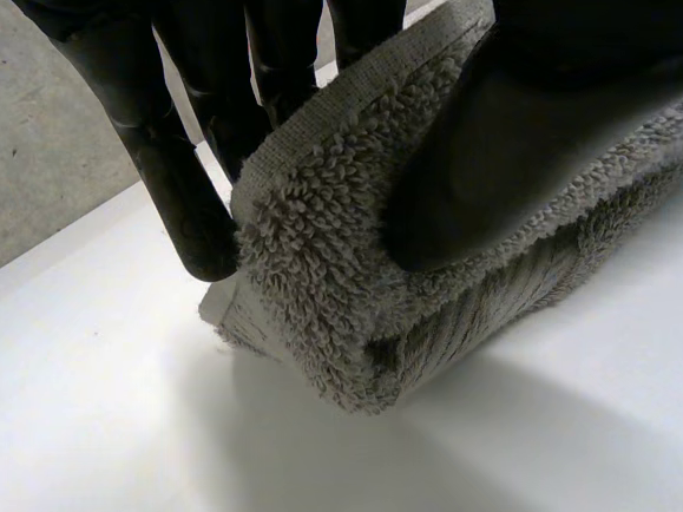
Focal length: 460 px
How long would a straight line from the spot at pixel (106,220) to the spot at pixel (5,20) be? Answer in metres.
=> 0.238 metres
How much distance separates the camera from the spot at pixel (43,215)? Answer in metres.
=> 0.573 metres
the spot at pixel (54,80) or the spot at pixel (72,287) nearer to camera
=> the spot at pixel (72,287)
